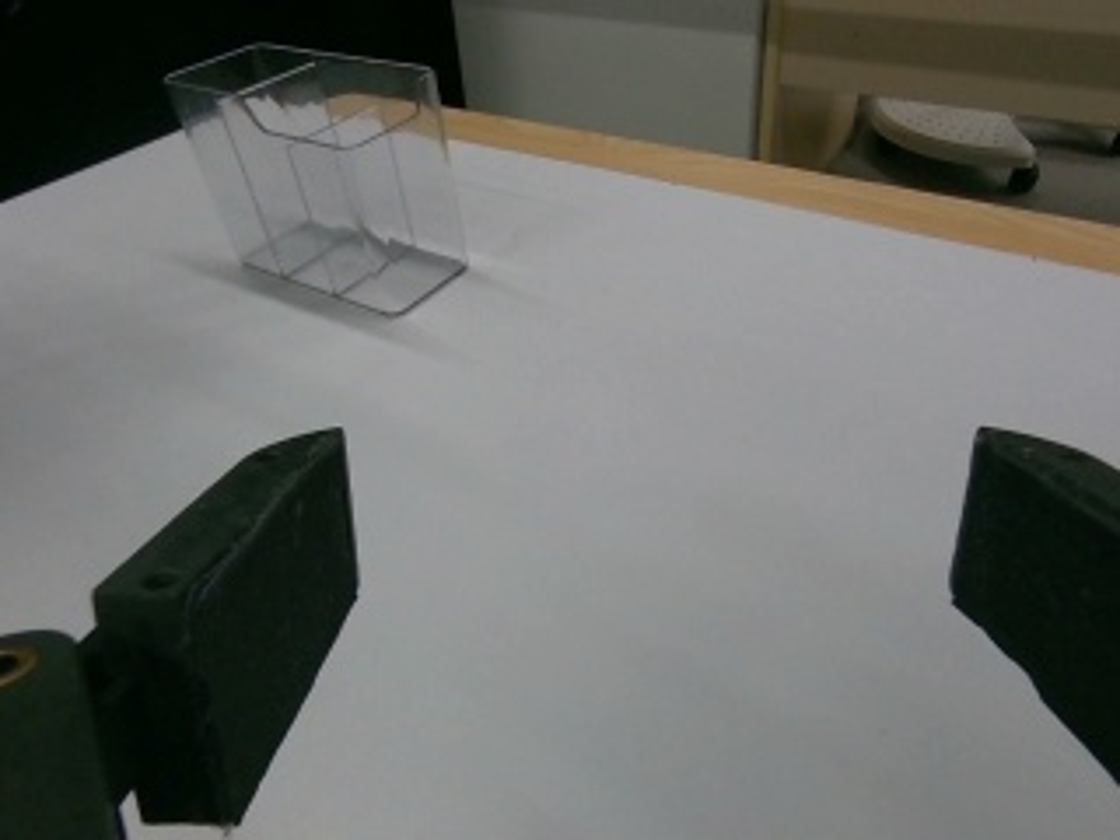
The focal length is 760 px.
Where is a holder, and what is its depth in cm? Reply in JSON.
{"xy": [320, 176], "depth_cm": 33.4}
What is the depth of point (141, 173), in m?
0.541
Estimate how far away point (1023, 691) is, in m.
0.205
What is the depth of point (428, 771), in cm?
20.1
